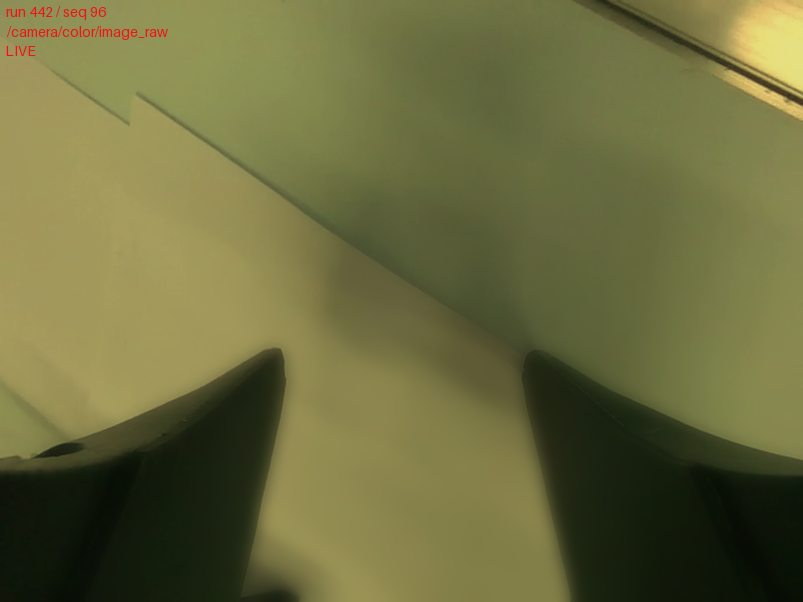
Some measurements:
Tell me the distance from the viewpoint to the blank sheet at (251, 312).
21.0 cm
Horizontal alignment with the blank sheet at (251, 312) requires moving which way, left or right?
left
